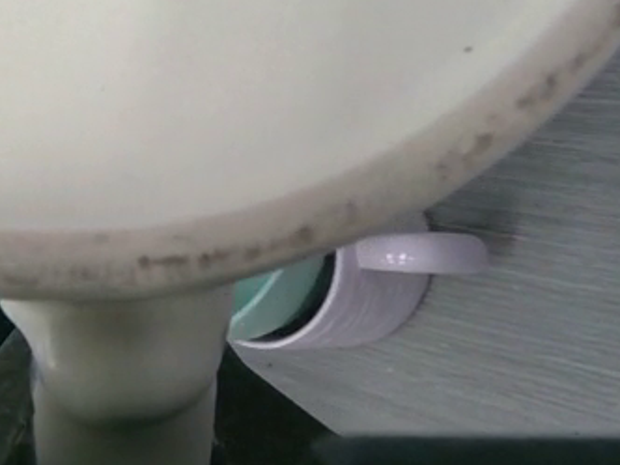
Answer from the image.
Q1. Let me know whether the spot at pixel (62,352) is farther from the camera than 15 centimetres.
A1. no

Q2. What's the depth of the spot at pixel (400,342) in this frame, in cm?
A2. 44.0

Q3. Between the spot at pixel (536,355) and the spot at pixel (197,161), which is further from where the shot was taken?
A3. spot at pixel (536,355)

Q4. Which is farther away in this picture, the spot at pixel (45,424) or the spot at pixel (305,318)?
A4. spot at pixel (305,318)

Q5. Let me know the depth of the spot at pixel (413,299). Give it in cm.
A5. 42.2

